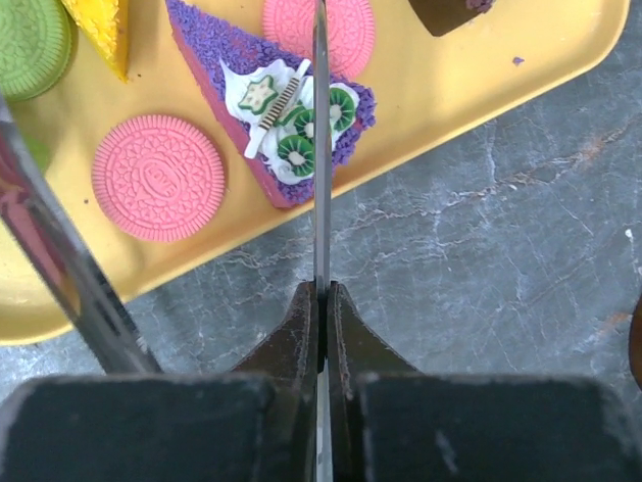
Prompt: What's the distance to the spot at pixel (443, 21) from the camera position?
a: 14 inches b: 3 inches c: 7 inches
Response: c: 7 inches

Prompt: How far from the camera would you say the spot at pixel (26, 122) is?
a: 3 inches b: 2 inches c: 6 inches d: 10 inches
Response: c: 6 inches

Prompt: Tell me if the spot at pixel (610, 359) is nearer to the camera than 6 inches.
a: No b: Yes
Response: a: No

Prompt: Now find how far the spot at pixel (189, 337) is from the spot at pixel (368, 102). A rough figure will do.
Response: 4 inches.

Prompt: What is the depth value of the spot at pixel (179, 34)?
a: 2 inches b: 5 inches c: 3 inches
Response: b: 5 inches

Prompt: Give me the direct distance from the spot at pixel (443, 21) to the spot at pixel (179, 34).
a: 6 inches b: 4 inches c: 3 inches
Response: b: 4 inches

